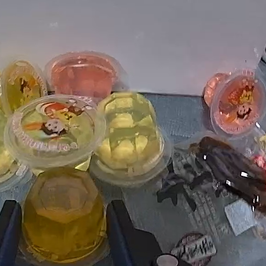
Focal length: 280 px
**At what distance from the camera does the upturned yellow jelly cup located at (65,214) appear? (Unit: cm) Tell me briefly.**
The camera is 10.1 cm from the upturned yellow jelly cup located at (65,214).

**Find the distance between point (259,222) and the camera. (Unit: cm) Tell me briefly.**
That's 13.2 cm.

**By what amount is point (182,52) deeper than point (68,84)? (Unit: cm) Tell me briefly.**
Estimated 2.3 cm.

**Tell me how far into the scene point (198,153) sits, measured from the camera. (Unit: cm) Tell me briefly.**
Roughly 15.2 cm.

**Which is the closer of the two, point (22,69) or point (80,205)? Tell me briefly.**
Point (80,205) is nearer.

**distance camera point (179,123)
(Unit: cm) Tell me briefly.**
Depth: 18.3 cm.

